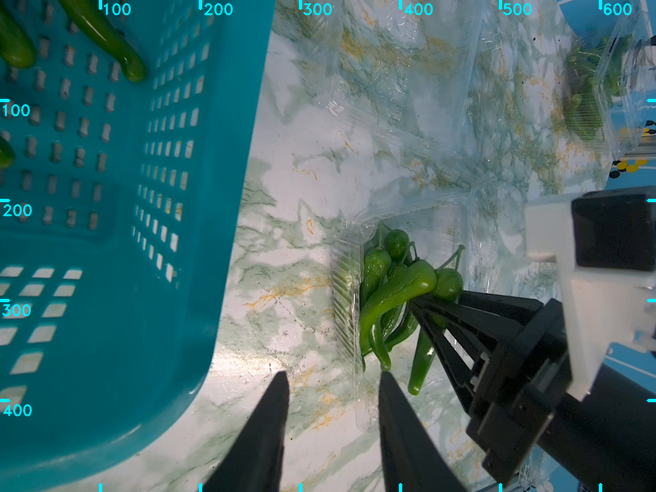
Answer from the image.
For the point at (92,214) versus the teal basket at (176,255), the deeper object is the point at (92,214).
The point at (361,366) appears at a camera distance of 28.5 cm.
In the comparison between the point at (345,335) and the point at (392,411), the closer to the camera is the point at (392,411).
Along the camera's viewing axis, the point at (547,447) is 15.0 cm out.
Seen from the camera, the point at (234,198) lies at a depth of 9.2 cm.
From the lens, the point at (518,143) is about 38.1 cm away.
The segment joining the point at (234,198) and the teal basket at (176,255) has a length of 2.9 cm.
